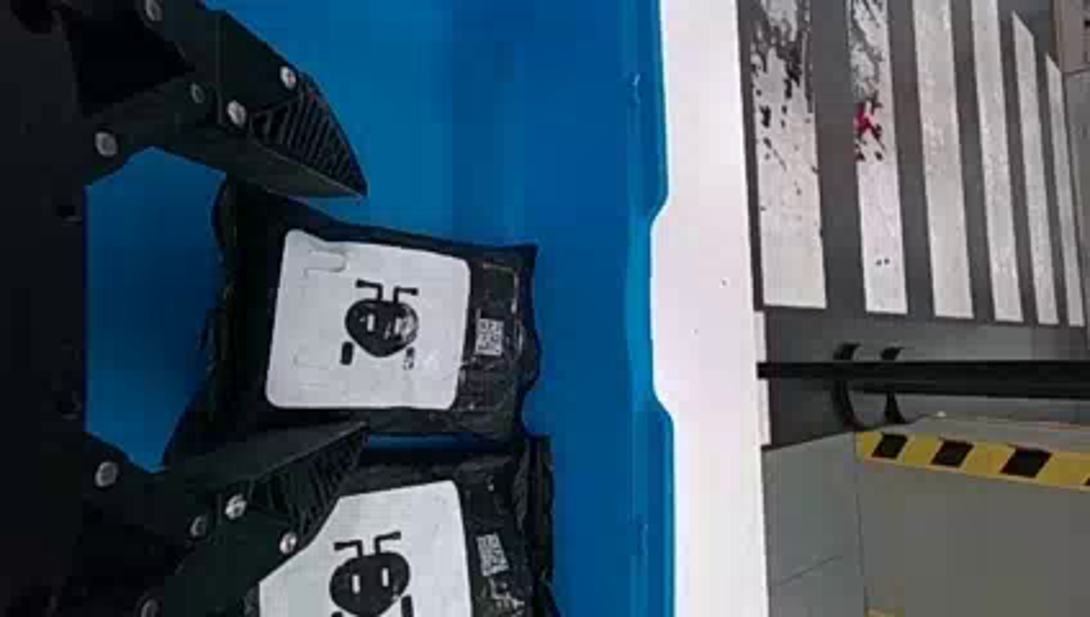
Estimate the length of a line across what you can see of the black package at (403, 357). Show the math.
Physical size ≈ 12.1 cm
Opposite edges: (217, 322), (530, 381)
Size in pixels = √((530 − 217)² + (381 − 322)²) = 319 px
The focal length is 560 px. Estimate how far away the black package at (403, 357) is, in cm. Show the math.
Depth = focal length × physical size ÷ size in pixels = 560 × 12.1 ÷ 319 = 21.2 cm
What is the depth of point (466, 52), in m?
0.263
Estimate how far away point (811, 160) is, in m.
1.998
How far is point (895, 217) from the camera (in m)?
2.419
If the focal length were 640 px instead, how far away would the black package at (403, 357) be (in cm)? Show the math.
Depth = focal length × physical size ÷ size in pixels = 640 × 12.1 ÷ 319 = 24.3 cm
